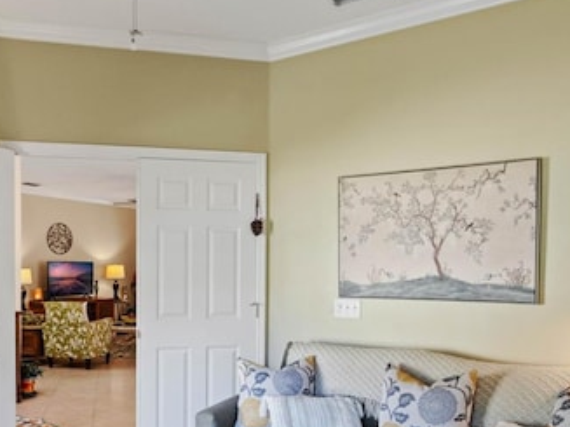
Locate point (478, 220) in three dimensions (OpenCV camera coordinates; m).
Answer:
(1.04, 0.05, 3.20)

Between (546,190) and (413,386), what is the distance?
1.25 metres

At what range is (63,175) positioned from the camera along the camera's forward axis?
21.7 ft

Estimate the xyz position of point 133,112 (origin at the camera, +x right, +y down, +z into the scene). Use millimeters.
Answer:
(-1024, -673, 3642)

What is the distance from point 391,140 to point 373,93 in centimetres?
33

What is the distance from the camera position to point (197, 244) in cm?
366

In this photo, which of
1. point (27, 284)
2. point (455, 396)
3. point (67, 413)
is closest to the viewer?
point (455, 396)

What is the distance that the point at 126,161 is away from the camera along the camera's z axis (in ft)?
11.8

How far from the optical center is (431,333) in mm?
3283

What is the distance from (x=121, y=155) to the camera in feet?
11.7

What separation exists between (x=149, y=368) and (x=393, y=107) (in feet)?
7.44

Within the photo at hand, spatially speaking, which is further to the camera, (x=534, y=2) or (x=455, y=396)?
(x=534, y=2)

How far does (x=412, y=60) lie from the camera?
3.50 m

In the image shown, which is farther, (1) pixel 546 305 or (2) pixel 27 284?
(2) pixel 27 284

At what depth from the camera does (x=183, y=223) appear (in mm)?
3638

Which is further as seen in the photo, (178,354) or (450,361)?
(178,354)

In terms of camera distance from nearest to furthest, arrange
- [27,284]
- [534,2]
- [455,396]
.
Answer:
[455,396], [534,2], [27,284]

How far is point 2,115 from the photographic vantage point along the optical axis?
10.9ft

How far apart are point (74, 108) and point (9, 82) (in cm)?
42

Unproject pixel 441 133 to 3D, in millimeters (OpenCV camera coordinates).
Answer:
(883, -449, 3372)

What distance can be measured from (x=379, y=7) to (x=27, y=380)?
4.93 m

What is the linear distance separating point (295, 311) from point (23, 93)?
2.28 meters

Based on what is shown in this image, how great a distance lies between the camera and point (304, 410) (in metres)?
2.78
